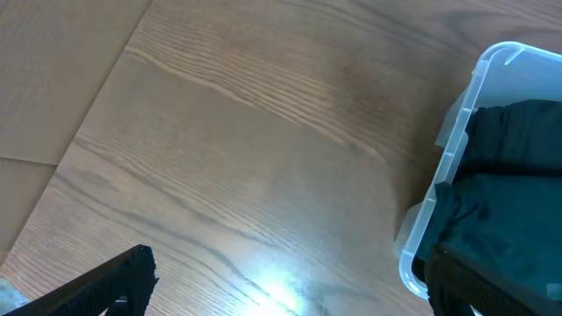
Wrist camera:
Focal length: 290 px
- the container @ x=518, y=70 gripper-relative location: 26.9 cm to the right, then 2.1 cm up, then 26.3 cm forward
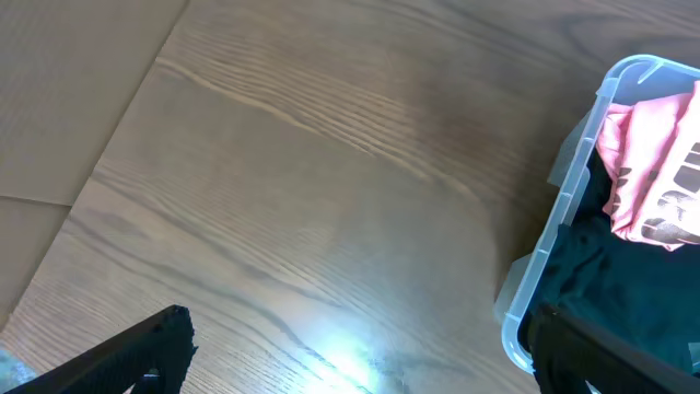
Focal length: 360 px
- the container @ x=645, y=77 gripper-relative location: 26.0 cm to the right, then 3.1 cm up, then 25.7 cm forward
